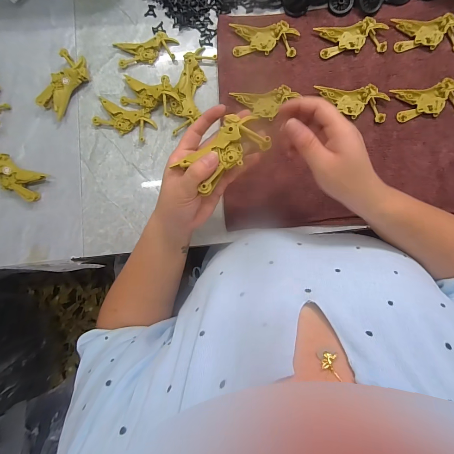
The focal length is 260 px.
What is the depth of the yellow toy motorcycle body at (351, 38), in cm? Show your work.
Endpoints: (314, 32), (387, 24)
Actual size ≈ 11.3 cm
Size in the image = √((387 − 314)² + (32 − 24)²) = 73 px
Depth = focal length × actual size / size in the image = 260 × 11.3 / 73 = 40.2 cm
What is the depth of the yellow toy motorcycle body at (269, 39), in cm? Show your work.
Endpoints: (234, 32), (299, 33)
Actual size ≈ 10.3 cm
Size in the image = √((299 − 234)² + (33 − 32)²) = 65 px
Depth = focal length × actual size / size in the image = 260 × 10.3 / 65 = 41.2 cm
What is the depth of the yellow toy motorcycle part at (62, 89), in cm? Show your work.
Endpoints: (86, 59), (56, 118)
Actual size ≈ 10.6 cm
Size in the image = √((86 − 56)² + (118 − 59)²) = 66 px
Depth = focal length × actual size / size in the image = 260 × 10.6 / 66 = 41.8 cm
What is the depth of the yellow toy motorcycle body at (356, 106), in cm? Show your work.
Endpoints: (315, 89), (389, 98)
Actual size ≈ 11.2 cm
Size in the image = √((389 − 315)² + (98 − 89)²) = 75 px
Depth = focal length × actual size / size in the image = 260 × 11.2 / 75 = 38.8 cm
